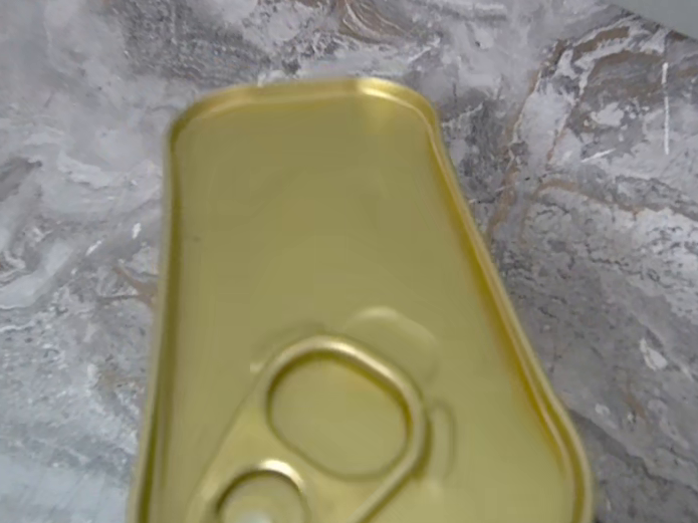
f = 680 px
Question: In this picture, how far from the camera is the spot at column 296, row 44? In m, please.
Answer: around 0.193 m

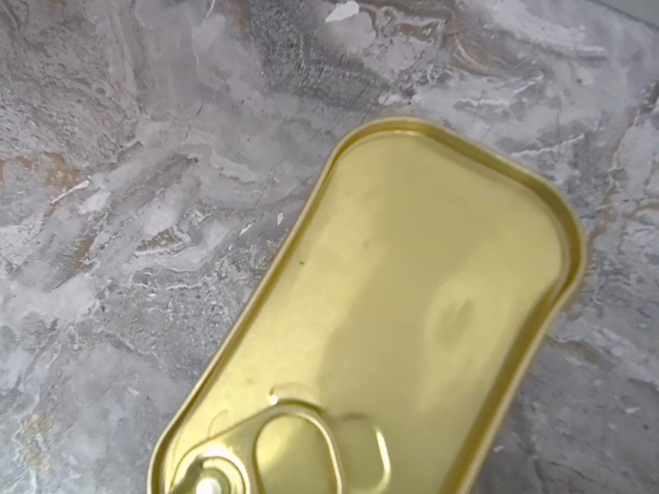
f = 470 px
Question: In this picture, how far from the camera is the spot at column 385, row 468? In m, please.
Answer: around 0.089 m

